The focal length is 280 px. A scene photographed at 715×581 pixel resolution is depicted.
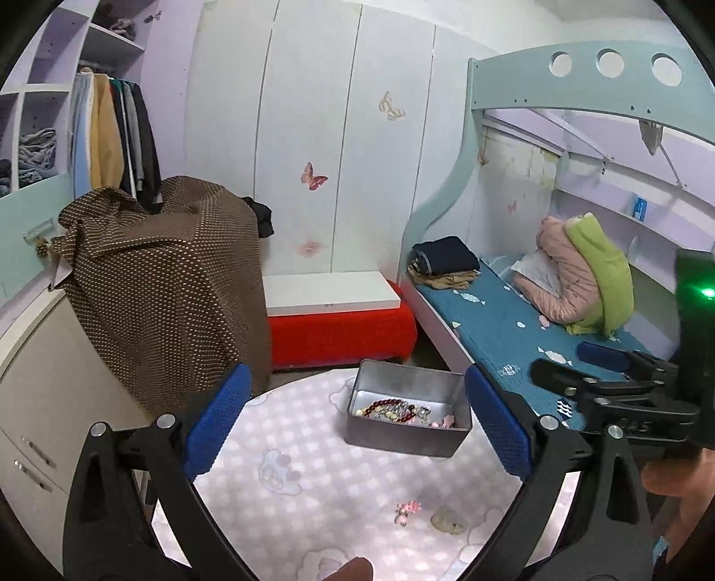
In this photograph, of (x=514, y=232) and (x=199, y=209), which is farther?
(x=514, y=232)

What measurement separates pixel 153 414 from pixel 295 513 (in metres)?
0.83

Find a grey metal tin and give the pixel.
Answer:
[405,431]

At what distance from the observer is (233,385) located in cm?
9.4

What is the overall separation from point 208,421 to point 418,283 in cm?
131.4

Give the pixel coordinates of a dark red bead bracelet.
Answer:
(384, 408)

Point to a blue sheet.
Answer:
(514, 331)

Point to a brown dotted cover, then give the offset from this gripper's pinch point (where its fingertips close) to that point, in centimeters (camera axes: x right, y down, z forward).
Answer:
(170, 286), offset (-41.3, -3.7, 37.3)

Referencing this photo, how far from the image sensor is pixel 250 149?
1.05 metres

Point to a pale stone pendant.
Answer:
(448, 521)

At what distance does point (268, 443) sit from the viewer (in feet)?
0.95

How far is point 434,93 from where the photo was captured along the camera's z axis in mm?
1090

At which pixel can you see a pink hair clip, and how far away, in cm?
(408,510), 22.1 cm

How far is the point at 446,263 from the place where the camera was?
1.26 meters

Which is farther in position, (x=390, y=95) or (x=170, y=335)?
(x=390, y=95)

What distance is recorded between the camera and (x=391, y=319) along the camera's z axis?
123.7cm

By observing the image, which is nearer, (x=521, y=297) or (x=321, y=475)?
(x=321, y=475)

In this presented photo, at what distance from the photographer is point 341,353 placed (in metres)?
1.26

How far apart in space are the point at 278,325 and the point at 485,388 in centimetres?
108.9

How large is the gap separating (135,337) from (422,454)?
0.73 metres

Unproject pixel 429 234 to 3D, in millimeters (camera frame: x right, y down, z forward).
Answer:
(392, -292, 1454)

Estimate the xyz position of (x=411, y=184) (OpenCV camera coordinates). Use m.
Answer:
(0.273, -0.525, 1.311)

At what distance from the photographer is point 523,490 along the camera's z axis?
43mm
